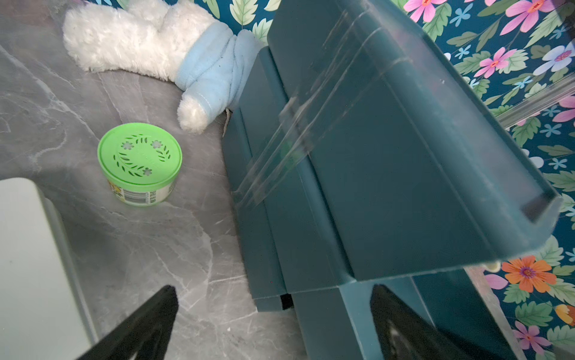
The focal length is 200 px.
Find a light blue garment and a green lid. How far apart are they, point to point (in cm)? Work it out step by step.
Light blue garment: pixel (216, 65), depth ≈ 25.6 cm
Green lid: pixel (138, 149), depth ≈ 19.3 cm
Difference in the image plane ≈ 12.3 cm
Depth difference = 25.6 - 19.3 = 6.3 cm
Distance = √(difference in the image plane² + depth difference²) = √(12.3² + 6.3²) = 13.8 cm
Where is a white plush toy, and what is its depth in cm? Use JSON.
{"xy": [158, 40], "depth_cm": 25.4}
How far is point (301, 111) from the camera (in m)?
0.148
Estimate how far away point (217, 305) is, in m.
0.210
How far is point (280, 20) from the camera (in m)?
0.166
